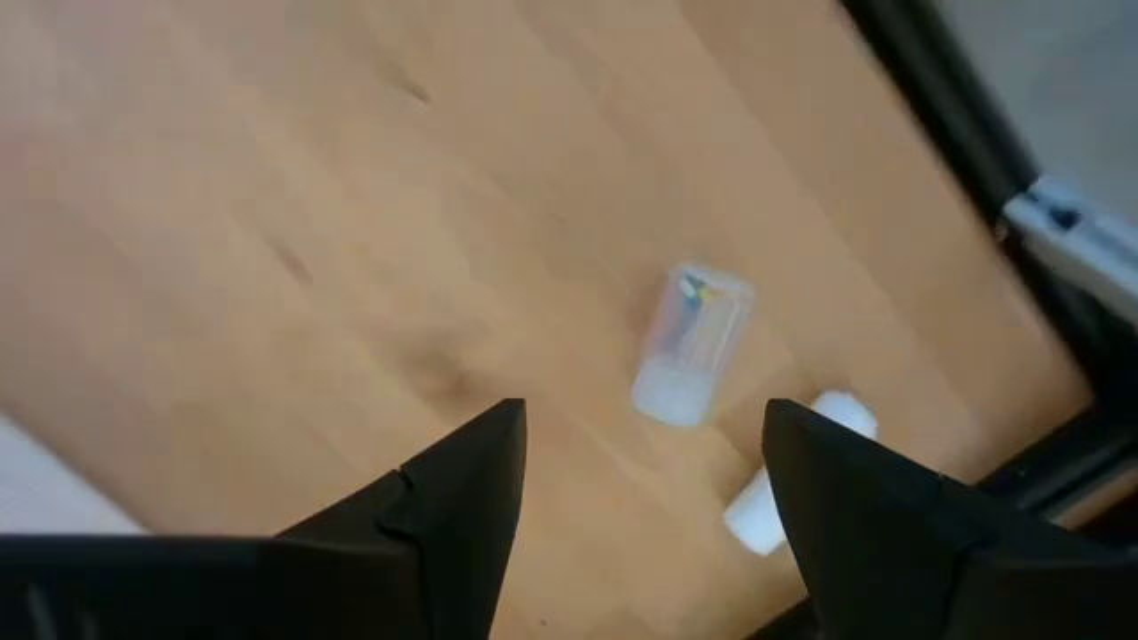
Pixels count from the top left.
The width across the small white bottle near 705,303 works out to 1.5 in.
